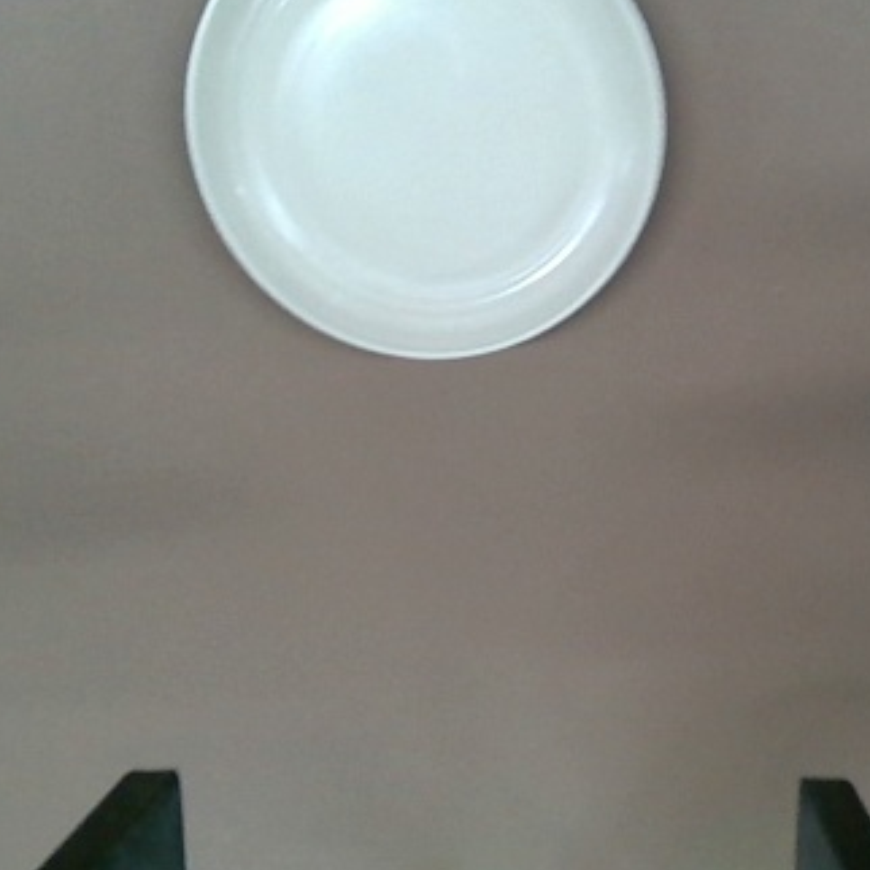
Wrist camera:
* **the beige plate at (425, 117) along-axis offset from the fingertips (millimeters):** 311
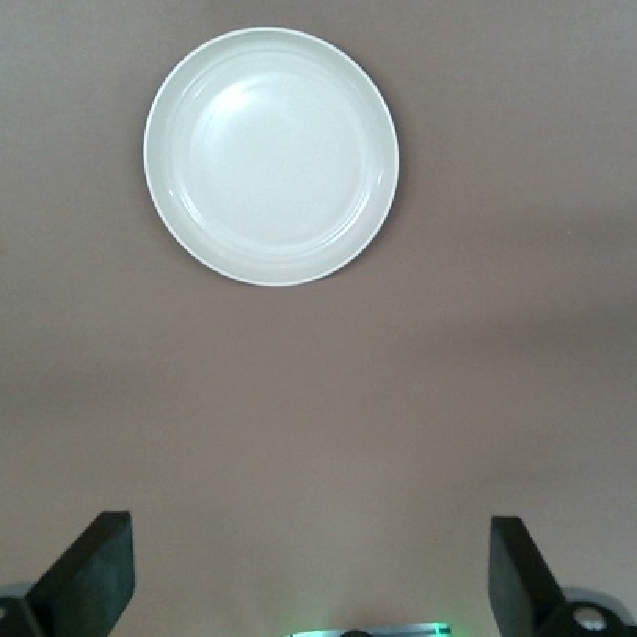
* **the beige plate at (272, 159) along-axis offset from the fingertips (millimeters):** 348
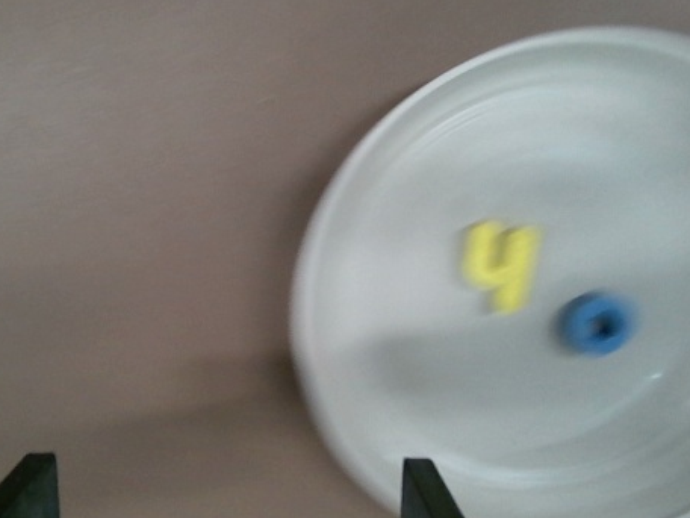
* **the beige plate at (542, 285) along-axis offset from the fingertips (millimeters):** 73
